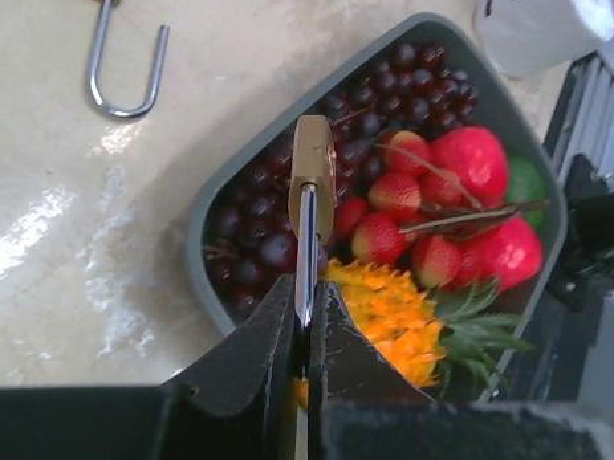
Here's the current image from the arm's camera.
Question: How far does the spot at pixel (106, 296) lie from the point of view of this shot? Report lengths in centimeters. Leave out the unit.
Answer: 32.0

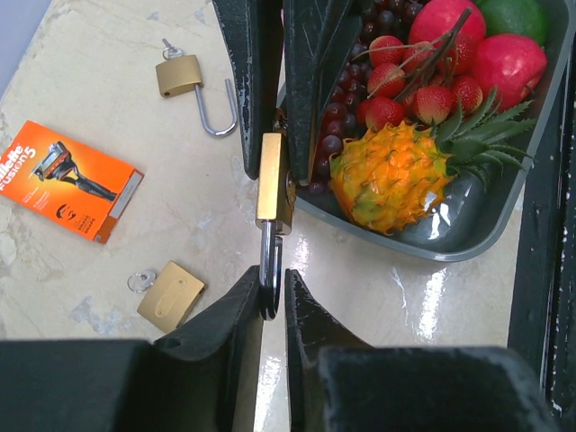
Question: How far does the spot at pixel (355, 106) lie from the point of view of this shot? Report lengths in centimeters. Leave out the unit.
Answer: 39.1

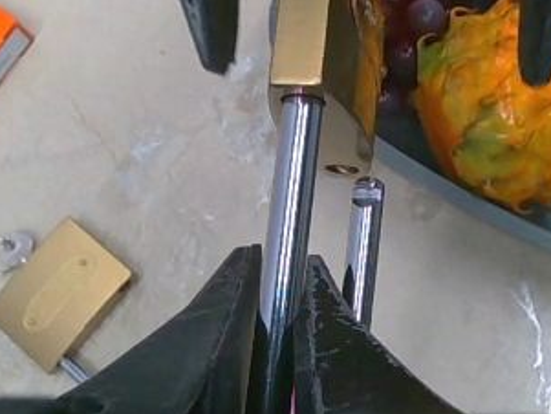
Question: How far does the spot at pixel (524, 374) lie from the point of view of this shot? Report lengths in centimeters. Leave out the unit.
Answer: 35.9

